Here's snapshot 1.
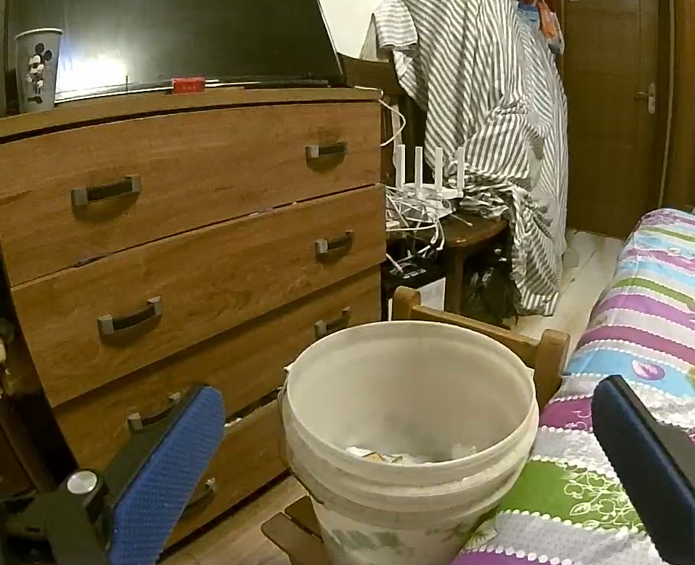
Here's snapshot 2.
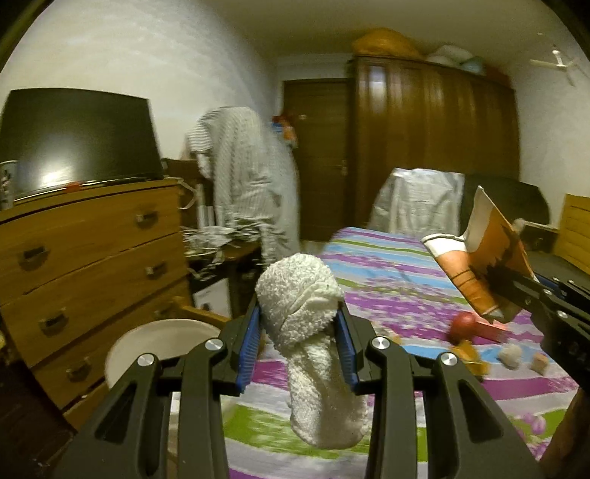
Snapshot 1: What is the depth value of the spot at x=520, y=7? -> approximately 211.2 centimetres
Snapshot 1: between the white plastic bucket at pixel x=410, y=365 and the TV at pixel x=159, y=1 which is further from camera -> the TV
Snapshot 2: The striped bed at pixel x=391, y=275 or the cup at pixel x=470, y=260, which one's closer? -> the cup
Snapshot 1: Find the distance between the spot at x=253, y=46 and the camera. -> approximately 89.5 centimetres
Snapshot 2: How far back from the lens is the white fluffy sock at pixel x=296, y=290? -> approximately 9.9 centimetres
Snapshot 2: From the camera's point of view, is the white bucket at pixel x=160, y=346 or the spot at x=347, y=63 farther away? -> the spot at x=347, y=63
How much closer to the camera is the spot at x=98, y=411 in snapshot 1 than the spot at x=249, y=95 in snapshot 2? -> 134.5 centimetres
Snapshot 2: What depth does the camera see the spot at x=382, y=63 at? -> approximately 168.4 centimetres
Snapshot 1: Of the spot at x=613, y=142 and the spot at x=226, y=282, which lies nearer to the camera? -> the spot at x=226, y=282
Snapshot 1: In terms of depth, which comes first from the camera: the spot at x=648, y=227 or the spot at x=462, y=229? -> the spot at x=648, y=227
